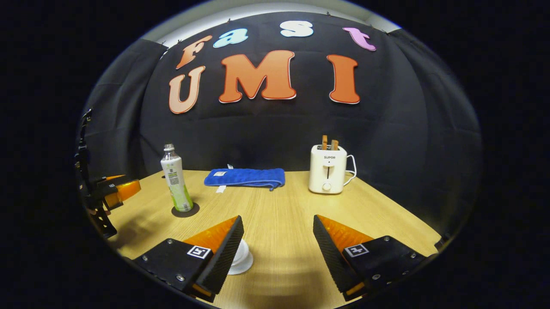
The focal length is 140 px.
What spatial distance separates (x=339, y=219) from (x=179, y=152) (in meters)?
0.890

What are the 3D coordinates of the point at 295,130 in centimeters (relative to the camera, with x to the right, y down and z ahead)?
(9.6, -15.3, 64.5)

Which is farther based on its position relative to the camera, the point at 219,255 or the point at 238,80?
the point at 238,80

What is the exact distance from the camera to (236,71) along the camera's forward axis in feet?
1.809

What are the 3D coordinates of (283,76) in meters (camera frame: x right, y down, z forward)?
(0.038, -0.450, 0.554)

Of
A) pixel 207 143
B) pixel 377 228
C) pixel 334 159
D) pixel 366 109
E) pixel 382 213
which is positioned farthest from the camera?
pixel 207 143

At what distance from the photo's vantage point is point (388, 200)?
0.340 m

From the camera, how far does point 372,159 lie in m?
0.618

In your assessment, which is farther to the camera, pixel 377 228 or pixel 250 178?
pixel 250 178

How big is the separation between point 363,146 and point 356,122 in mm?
151

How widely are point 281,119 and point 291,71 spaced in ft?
0.949

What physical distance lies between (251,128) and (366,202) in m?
0.609

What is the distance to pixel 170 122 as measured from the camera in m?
0.627

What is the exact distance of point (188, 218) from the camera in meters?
0.295

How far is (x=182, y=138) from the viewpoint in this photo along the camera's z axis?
672 mm

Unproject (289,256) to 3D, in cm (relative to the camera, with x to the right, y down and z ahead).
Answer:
(2.7, 21.4, 19.8)

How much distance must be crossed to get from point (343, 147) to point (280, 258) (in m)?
0.628

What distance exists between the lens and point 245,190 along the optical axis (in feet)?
1.708

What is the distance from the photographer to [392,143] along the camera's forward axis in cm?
54.6

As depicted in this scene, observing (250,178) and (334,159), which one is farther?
(250,178)

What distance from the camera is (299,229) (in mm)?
288

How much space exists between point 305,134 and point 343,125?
20.9 cm

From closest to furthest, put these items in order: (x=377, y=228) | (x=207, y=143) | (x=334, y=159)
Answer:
1. (x=377, y=228)
2. (x=334, y=159)
3. (x=207, y=143)
